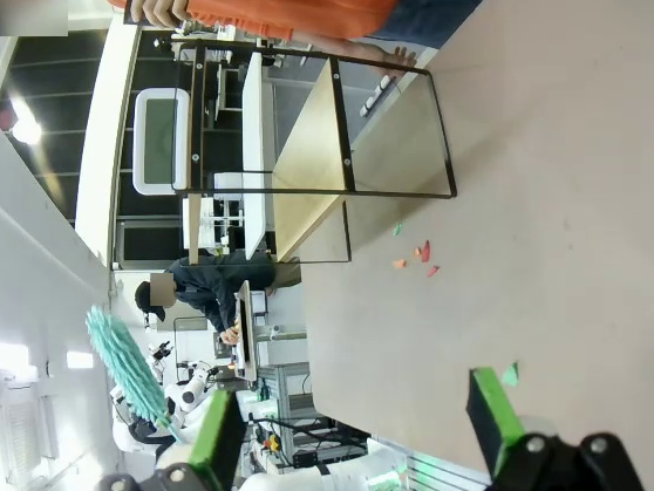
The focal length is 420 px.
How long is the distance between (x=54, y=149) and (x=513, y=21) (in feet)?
18.311

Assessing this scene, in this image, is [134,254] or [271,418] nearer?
[271,418]

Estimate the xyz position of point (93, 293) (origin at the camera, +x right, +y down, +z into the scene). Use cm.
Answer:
(-281.7, 55.7, 450.4)

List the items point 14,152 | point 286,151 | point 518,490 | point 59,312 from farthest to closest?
point 59,312 → point 14,152 → point 286,151 → point 518,490

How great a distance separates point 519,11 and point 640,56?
17.7 cm

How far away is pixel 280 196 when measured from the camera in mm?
819

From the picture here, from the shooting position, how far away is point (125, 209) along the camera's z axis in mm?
4979

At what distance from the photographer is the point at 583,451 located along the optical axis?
8.3cm

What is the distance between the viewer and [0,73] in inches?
144.49

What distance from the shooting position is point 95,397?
4.049 m

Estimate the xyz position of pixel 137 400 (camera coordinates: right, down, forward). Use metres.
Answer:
(-0.393, 0.315, 0.767)

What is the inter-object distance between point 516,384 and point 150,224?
17.434ft

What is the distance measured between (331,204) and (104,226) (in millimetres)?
5013

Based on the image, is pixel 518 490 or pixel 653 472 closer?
pixel 518 490

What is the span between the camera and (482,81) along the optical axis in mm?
476

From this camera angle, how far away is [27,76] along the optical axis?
14.195ft

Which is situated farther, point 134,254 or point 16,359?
point 134,254

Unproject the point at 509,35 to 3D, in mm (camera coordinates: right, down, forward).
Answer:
(212, -249, 420)

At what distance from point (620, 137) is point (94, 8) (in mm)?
6173

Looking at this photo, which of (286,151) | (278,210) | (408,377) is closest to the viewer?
(408,377)

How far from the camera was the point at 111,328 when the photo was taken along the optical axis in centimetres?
72.7

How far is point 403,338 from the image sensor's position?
0.690 meters

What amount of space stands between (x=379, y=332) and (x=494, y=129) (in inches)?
17.71
